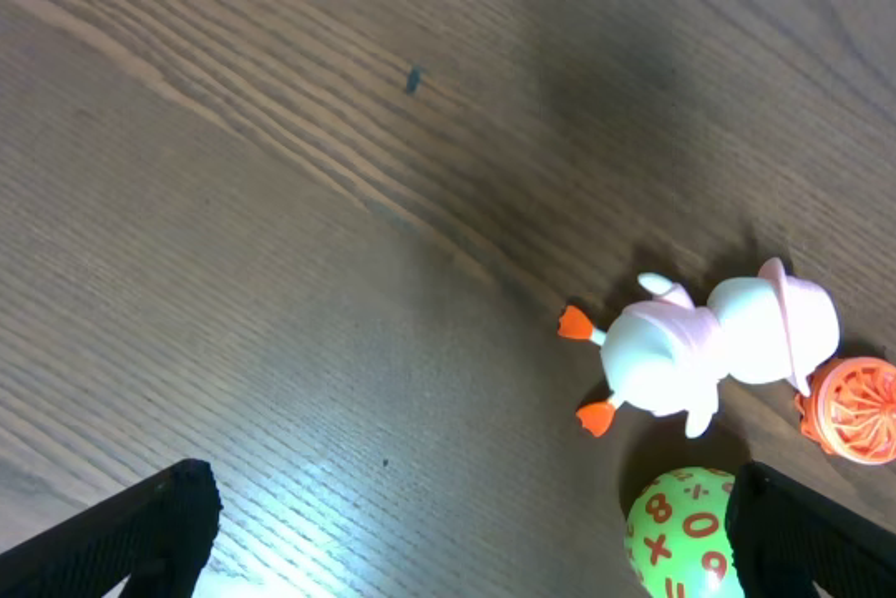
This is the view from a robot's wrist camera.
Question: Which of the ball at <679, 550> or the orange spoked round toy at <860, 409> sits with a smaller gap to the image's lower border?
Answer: the ball

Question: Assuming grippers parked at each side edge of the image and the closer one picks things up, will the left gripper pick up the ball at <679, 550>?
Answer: no

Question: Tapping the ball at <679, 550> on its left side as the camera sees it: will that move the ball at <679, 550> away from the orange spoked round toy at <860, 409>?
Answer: no

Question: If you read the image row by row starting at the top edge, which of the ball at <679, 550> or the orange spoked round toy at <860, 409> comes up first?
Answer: the orange spoked round toy

